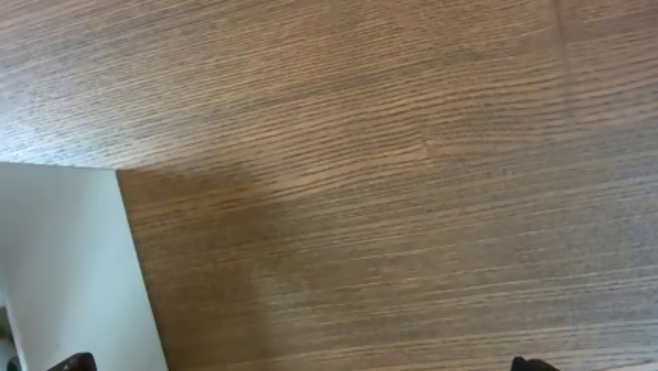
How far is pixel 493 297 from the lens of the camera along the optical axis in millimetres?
254

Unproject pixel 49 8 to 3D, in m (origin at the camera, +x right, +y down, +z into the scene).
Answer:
(-0.163, -0.103, 0.283)

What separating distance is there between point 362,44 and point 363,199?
0.082 m

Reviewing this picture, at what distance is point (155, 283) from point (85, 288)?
57 millimetres

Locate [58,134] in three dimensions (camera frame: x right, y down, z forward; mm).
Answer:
(-157, -30, 282)

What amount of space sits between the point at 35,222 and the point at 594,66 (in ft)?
0.884

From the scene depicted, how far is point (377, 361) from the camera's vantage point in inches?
10.26

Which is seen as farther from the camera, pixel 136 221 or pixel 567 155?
pixel 136 221

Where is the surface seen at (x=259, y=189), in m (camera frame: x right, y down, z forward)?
(-0.038, 0.002, 0.268)

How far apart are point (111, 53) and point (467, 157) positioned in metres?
0.205

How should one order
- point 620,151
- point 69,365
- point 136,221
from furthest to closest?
point 136,221 > point 620,151 > point 69,365

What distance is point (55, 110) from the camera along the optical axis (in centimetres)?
28.2

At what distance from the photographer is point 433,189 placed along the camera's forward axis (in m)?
0.258

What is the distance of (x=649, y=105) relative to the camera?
0.247 m

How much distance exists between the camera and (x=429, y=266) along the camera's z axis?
0.258 meters

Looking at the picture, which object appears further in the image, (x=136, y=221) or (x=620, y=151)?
(x=136, y=221)

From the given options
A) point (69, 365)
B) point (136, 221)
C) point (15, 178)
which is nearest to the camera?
point (69, 365)

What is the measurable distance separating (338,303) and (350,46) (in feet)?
0.449

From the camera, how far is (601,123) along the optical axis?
24.9cm

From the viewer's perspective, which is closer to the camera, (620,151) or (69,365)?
(69,365)

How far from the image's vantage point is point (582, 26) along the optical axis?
0.822 feet

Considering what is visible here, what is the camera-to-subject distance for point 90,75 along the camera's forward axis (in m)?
0.280

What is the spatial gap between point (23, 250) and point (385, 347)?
0.579ft
